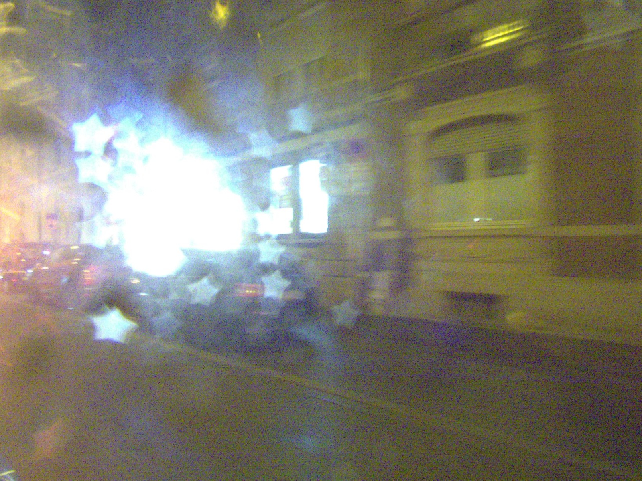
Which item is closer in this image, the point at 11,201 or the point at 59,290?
the point at 59,290

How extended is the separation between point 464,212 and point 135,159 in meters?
12.3

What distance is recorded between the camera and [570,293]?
6.37 meters

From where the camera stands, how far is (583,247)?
6370 millimetres

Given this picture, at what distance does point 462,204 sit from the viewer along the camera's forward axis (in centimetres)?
778

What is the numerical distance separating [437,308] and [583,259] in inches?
94.2

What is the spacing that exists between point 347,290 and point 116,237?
11.7 m

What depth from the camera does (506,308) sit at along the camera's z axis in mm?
6993

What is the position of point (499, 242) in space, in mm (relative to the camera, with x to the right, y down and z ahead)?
(3035, 29, 7070)

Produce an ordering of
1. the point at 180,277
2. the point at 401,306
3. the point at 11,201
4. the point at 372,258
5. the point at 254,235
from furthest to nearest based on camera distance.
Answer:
the point at 11,201
the point at 254,235
the point at 372,258
the point at 401,306
the point at 180,277

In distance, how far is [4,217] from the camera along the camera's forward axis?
26.1 meters

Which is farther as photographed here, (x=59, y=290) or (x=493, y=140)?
(x=59, y=290)

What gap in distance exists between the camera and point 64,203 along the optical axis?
19311 millimetres

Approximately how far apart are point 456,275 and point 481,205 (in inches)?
51.9

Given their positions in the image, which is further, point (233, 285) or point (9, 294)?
point (9, 294)

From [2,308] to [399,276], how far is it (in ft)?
32.6

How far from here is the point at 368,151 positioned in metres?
6.68

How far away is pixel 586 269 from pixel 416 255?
2662 millimetres

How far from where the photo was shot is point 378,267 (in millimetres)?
8486

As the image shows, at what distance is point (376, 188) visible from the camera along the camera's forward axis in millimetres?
6665

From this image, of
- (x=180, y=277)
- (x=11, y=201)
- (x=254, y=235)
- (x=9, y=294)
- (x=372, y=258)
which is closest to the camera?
(x=180, y=277)

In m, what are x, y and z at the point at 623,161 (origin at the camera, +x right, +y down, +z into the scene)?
(4.34, -1.11, 6.09)

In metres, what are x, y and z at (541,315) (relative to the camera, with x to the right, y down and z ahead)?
(3.46, 1.14, 6.58)
